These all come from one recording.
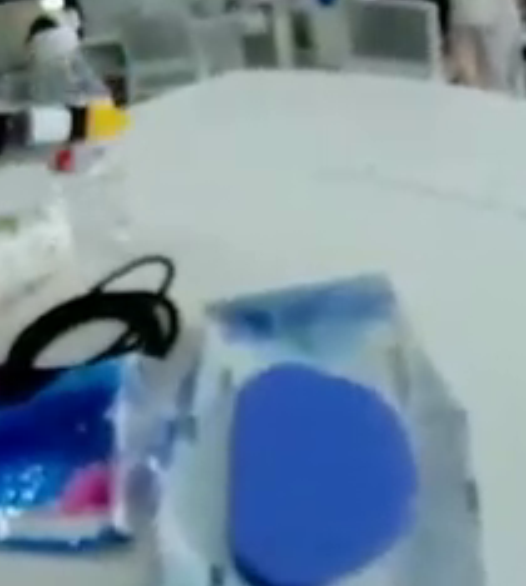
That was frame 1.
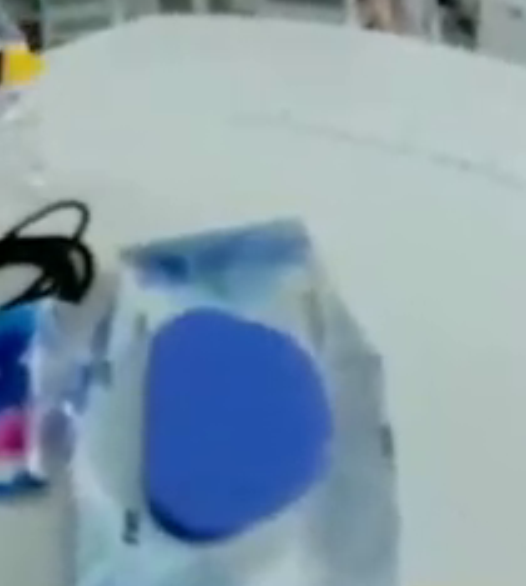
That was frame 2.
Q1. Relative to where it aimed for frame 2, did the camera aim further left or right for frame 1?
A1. Left.

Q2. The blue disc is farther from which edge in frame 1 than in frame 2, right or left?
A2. Left.

